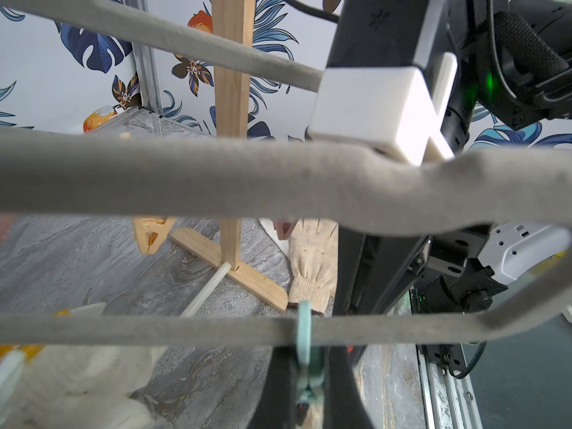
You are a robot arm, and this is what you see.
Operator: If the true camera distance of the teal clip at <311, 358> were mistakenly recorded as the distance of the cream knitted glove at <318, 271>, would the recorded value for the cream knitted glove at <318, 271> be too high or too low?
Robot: too low
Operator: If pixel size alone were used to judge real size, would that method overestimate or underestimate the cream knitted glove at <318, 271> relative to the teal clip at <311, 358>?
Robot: underestimate
